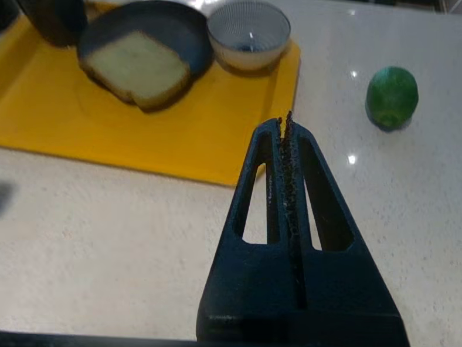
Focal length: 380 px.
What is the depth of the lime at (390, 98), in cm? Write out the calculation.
Physical size ≈ 6.4 cm
Edge pixels: (367, 90), (416, 107)
Apparent size = √((416 − 367)² + (107 − 90)²) = 52 px
Depth = focal length × physical size ÷ apparent size = 380 × 6.4 ÷ 52 = 46.8 cm
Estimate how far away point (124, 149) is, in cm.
47.8
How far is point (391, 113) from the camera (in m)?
0.475
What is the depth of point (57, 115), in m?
0.505
